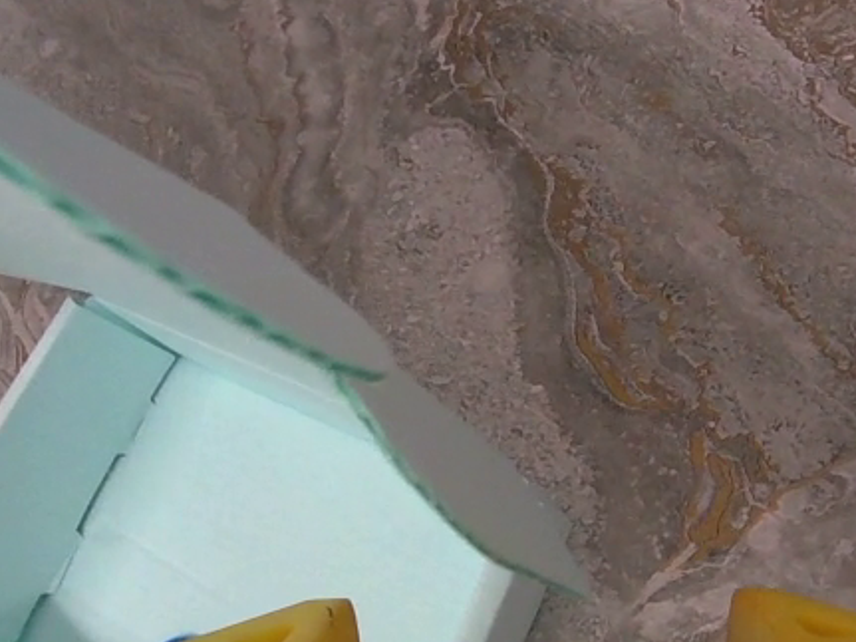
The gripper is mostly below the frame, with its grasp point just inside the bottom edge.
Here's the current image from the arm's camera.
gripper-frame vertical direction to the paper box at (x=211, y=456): down
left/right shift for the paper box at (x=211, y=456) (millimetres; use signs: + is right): -99
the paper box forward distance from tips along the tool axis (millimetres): 129
